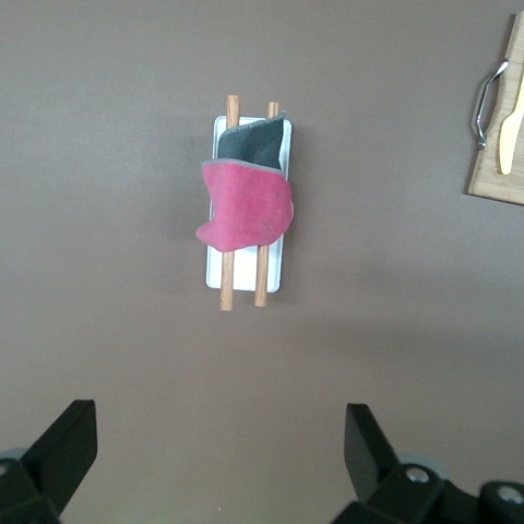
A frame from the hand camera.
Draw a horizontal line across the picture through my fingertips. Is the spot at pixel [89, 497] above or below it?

Below

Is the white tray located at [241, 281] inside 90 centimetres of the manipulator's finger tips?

Yes

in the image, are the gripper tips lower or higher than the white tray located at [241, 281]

Lower

